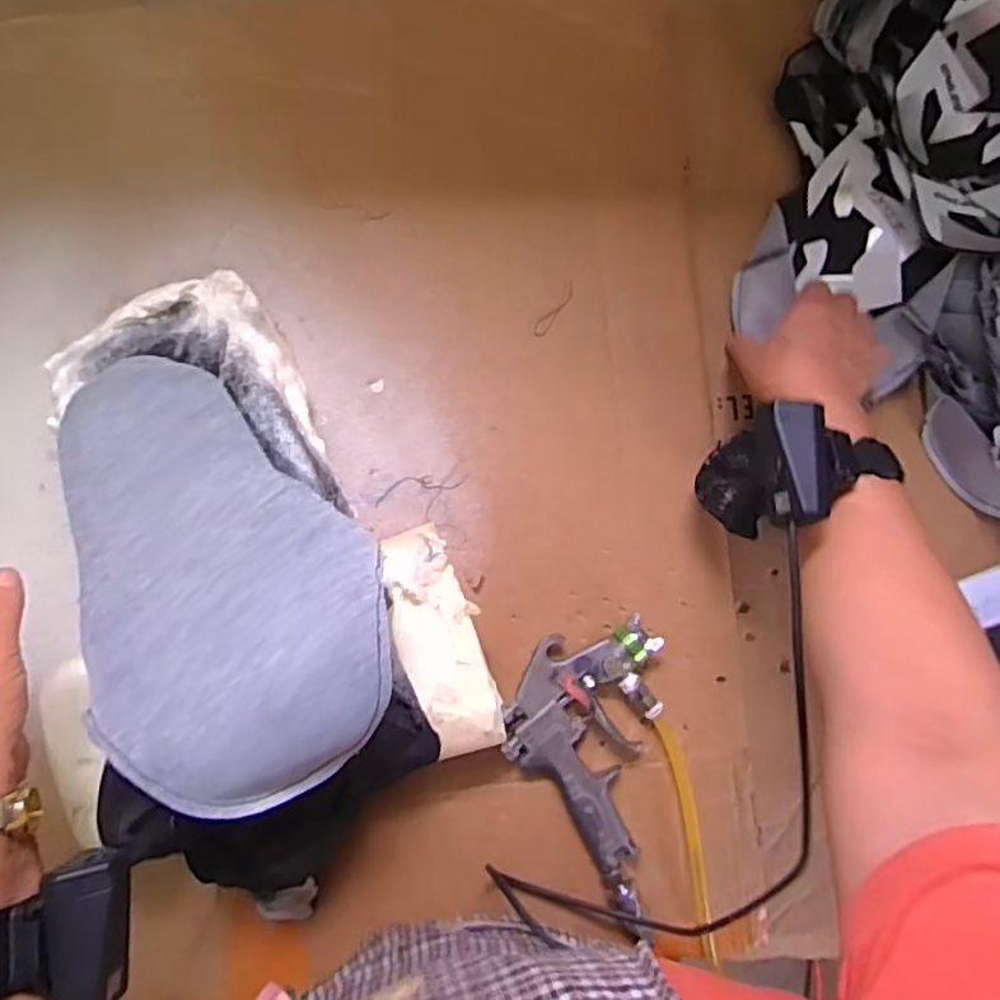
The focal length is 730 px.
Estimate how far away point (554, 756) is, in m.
0.524
